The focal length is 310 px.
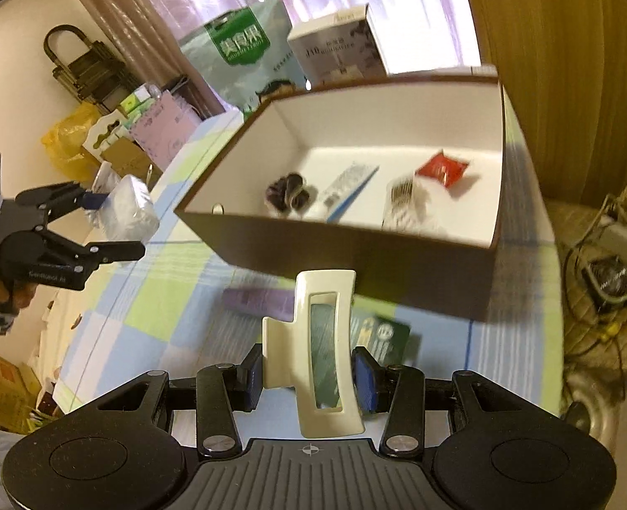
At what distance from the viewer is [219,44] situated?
42.9cm

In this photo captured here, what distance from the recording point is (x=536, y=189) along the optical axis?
29.6 cm

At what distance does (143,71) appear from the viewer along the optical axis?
1.598 m

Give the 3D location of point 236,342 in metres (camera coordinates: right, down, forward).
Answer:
(-0.089, 0.100, 0.344)

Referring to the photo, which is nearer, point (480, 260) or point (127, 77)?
point (480, 260)

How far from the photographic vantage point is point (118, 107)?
1.354m

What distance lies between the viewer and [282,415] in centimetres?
27.0

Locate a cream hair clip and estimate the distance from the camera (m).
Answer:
(321, 353), 0.126 m

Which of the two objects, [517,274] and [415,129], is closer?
[517,274]

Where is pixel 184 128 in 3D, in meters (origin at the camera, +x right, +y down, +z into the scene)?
(-0.658, -0.662, 1.426)

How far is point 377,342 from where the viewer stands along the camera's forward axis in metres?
0.250

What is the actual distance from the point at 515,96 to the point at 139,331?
33.80 inches

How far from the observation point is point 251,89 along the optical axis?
0.498 meters

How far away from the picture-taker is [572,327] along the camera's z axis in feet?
1.440

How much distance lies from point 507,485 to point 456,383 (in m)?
0.043

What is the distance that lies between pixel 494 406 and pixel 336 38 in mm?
502

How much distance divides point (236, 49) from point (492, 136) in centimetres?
41.8

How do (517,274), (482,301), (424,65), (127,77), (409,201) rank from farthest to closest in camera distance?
1. (127,77)
2. (424,65)
3. (409,201)
4. (517,274)
5. (482,301)
